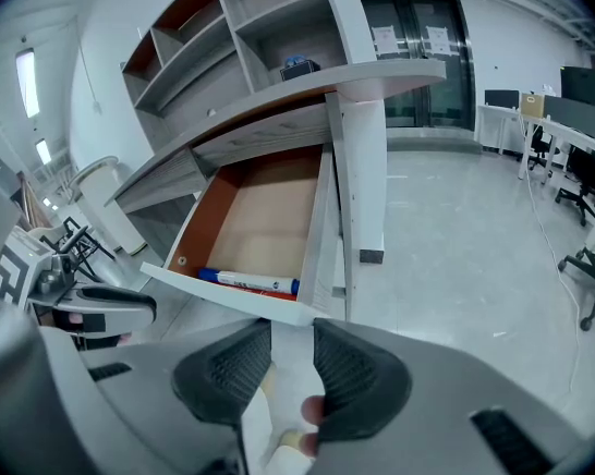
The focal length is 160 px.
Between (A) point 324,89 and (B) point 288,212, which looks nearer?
(A) point 324,89

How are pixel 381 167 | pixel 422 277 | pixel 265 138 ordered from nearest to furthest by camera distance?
1. pixel 265 138
2. pixel 381 167
3. pixel 422 277

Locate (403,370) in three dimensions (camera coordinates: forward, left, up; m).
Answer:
(0.042, -0.038, -0.046)

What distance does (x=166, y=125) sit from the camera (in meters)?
0.590

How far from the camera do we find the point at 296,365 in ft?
1.705

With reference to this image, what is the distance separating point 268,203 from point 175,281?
0.530 feet

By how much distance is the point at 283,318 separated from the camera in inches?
3.72

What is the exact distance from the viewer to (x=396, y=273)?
0.710 metres

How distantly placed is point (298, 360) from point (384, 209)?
0.672 m

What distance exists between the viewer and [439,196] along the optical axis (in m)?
1.086

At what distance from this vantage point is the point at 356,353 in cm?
6.3

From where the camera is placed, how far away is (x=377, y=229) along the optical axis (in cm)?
67.9

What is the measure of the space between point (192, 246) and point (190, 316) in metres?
0.895

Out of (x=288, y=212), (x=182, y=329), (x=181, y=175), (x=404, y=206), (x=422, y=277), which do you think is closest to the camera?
(x=288, y=212)

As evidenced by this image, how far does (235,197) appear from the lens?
0.274 meters

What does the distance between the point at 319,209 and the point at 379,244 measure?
2.285ft

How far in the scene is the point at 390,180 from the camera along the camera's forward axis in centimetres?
145.9

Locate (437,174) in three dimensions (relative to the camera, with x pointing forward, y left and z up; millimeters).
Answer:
(1368, -1461, 655)

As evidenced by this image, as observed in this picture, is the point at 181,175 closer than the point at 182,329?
Yes

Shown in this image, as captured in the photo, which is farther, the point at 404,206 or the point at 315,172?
the point at 404,206

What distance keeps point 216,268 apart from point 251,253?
0.058m

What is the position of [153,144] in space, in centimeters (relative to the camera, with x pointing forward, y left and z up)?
(55.8, 67.4, 44.4)

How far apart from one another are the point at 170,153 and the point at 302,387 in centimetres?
72.5
